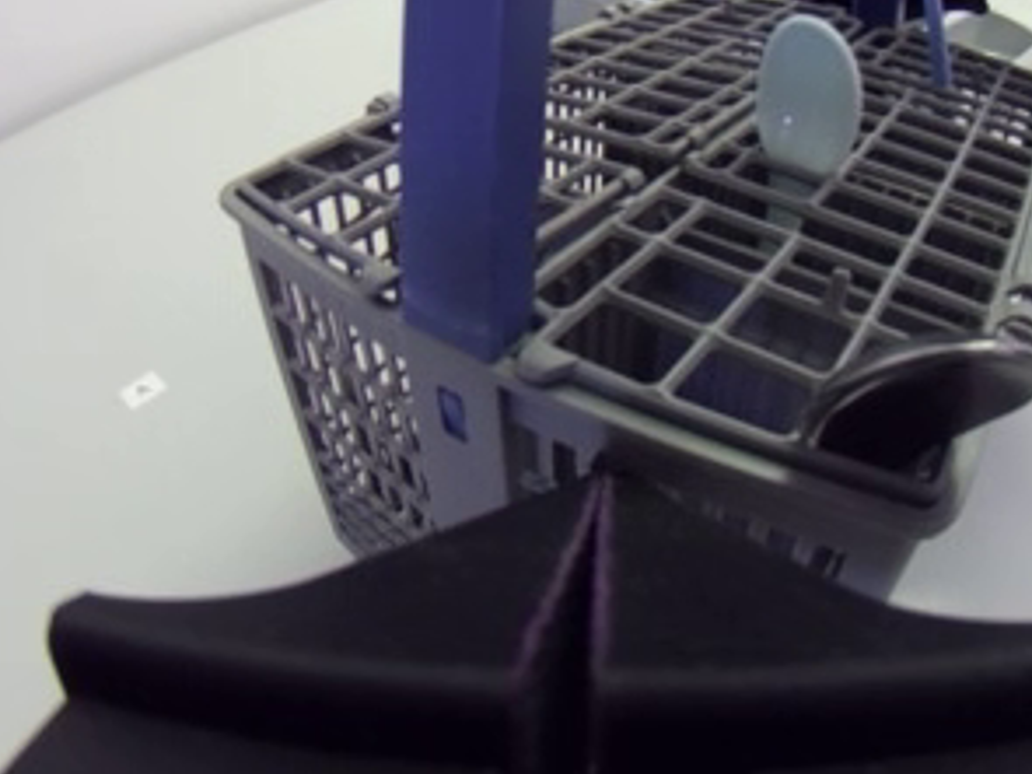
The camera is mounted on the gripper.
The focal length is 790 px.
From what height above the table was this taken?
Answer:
The camera is at 20.8 cm.
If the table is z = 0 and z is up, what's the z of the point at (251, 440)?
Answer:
It's 0.0 cm up.
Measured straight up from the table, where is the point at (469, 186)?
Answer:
Its height is 15.3 cm.
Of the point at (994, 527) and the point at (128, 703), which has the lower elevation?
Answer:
The point at (994, 527) is lower.
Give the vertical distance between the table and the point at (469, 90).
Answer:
Its height is 16.5 cm.
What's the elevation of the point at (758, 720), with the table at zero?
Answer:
Its height is 16.7 cm.
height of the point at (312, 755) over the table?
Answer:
Its height is 16.3 cm.
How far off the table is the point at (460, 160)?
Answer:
It's 15.6 cm up.
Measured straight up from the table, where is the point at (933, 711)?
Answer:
Its height is 16.8 cm.
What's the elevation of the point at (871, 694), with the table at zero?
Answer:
It's 16.9 cm up.
